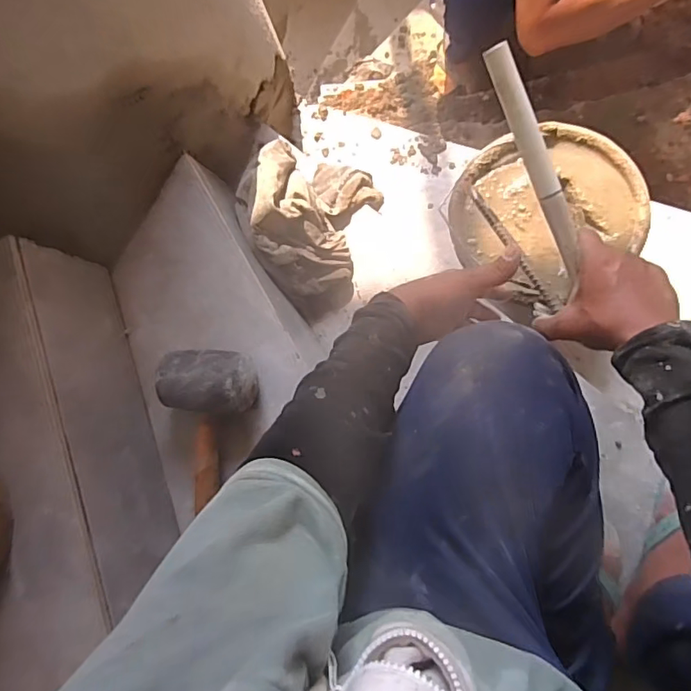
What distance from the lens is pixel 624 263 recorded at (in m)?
0.45

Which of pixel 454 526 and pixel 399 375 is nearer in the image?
pixel 454 526

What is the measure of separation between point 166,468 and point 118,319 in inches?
7.45

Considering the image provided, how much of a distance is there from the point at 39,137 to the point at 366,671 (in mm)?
521

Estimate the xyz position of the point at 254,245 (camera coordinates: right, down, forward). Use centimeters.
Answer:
(-11.9, -13.0, 67.0)

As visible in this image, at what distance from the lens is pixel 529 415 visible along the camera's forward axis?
425 mm

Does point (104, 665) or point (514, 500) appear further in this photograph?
point (514, 500)

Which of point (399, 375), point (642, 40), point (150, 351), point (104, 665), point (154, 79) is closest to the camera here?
point (104, 665)

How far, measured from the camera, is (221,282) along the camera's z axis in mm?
618

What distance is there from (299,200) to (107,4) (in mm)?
281

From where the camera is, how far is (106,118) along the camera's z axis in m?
0.53

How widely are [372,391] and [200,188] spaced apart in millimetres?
369

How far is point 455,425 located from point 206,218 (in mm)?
391

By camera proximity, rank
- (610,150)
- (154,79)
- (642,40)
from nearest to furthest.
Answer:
(154,79), (610,150), (642,40)

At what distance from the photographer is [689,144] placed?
41.03 inches

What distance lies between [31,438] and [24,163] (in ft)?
0.86

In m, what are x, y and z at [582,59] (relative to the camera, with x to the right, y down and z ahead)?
(0.566, -0.680, 1.223)

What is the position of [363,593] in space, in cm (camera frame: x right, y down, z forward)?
(1.5, 20.0, 41.4)

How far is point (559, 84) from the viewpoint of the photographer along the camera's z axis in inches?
43.60

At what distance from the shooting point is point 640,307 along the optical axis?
436 mm

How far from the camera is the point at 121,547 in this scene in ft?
1.66

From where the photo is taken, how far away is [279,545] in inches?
12.53

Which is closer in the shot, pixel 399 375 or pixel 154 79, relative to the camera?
pixel 399 375
